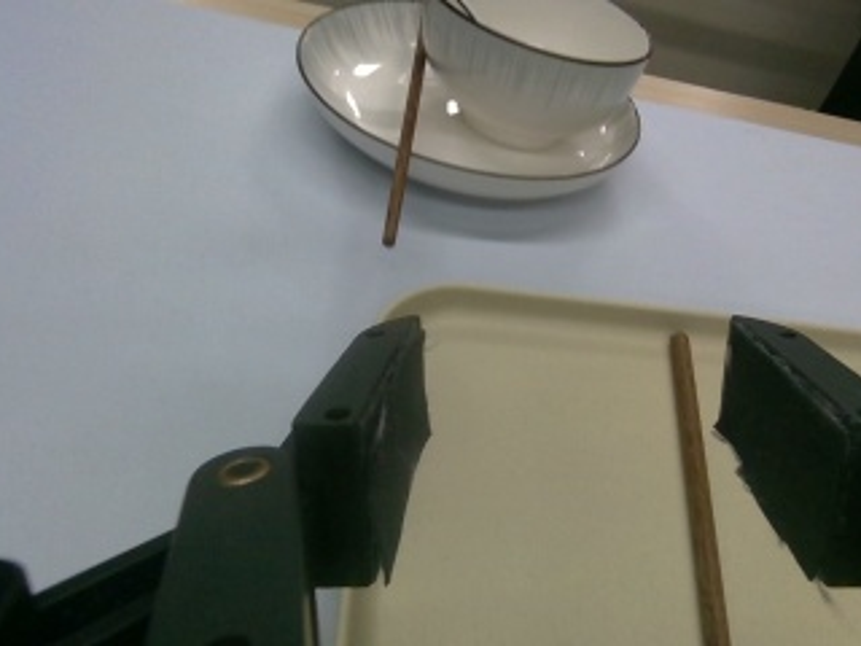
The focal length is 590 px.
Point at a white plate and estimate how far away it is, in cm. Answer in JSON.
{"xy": [356, 44], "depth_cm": 32.9}
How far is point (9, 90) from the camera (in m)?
0.255
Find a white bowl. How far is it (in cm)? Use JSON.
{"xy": [539, 60], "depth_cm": 25.0}
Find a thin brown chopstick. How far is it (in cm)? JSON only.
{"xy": [695, 483], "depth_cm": 20.2}
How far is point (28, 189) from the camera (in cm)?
22.0
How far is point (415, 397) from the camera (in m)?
0.097
